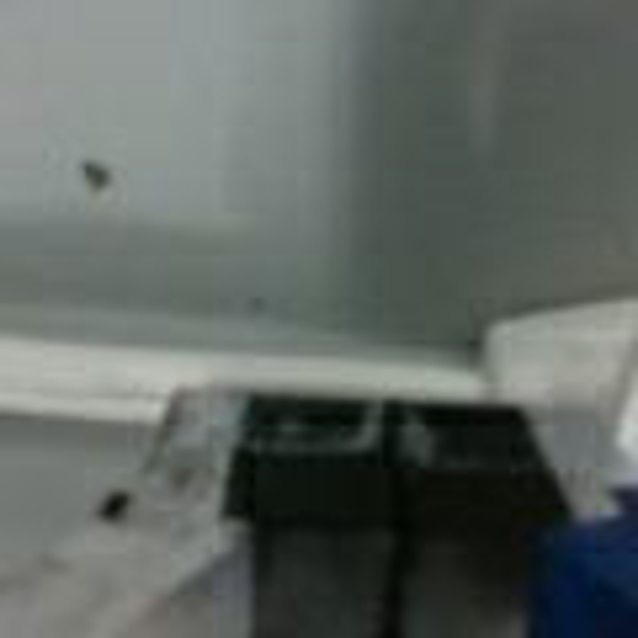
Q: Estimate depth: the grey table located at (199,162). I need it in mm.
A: 69 mm
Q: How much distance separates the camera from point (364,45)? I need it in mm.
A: 64 mm
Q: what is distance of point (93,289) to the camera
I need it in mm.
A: 73 mm
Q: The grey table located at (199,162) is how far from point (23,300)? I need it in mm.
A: 21 mm
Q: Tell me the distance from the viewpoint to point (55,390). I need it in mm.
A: 68 mm
